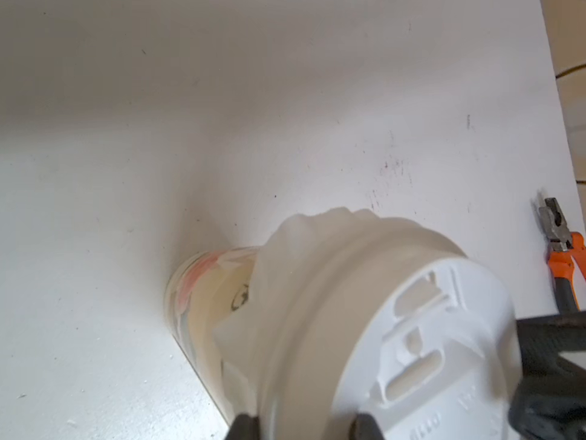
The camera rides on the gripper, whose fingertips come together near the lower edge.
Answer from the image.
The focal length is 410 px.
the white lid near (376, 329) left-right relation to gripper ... right
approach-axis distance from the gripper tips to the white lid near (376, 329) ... 0.008 metres
